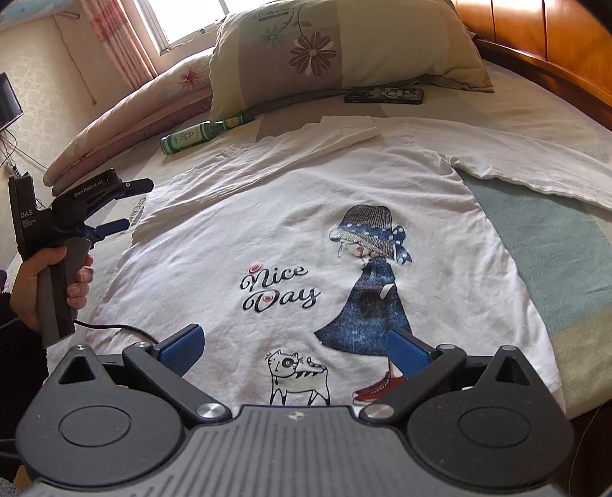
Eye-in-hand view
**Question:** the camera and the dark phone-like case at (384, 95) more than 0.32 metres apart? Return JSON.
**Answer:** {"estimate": true}

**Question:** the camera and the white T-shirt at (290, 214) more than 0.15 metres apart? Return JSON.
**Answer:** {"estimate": true}

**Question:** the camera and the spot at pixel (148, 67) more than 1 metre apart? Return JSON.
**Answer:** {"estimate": true}

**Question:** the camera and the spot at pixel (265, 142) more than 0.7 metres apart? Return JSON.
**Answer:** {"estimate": false}

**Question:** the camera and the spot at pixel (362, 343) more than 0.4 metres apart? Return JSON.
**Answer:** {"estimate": false}

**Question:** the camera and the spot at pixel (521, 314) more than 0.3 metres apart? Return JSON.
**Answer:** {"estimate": false}

